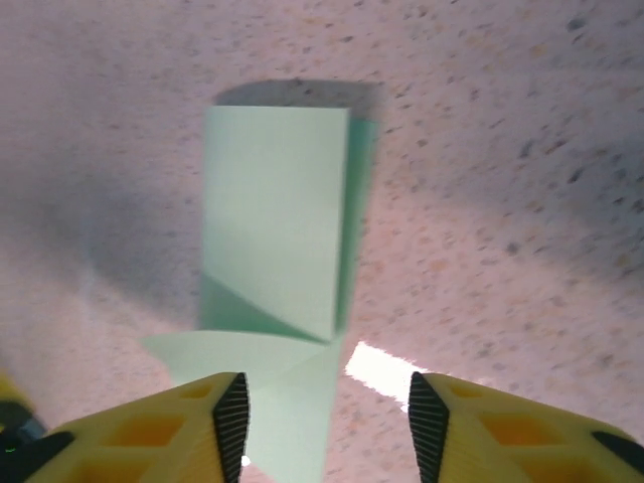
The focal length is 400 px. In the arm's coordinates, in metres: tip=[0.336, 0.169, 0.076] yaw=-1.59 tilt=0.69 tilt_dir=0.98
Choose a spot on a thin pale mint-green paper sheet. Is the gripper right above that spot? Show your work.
Thin pale mint-green paper sheet: pixel (287, 176)
Spot straight below the gripper: (432, 320)
Gap right in the picture: about -0.068 m
Gap up in the picture: about 0.058 m
Picture right, in the arm's axes = (cos(yaw), sin(yaw)) = (cos(-1.59), sin(-1.59)) = (-0.019, -1.000)
Picture up, in the arm's axes = (-sin(yaw), cos(yaw)) = (1.000, -0.019)
Move = gap right * picture right + gap up * picture up = -0.068 * (-0.019, -1.000) + 0.058 * (1.000, -0.019) = (0.059, 0.067) m
Target = tip + move = (0.336, 0.169) + (0.059, 0.067) = (0.395, 0.236) m
Distance to move = sqrt(0.059^2 + 0.067^2) = 0.089 m
Lined up (within 0.02 m)? 0.089 >= 0.02, so no
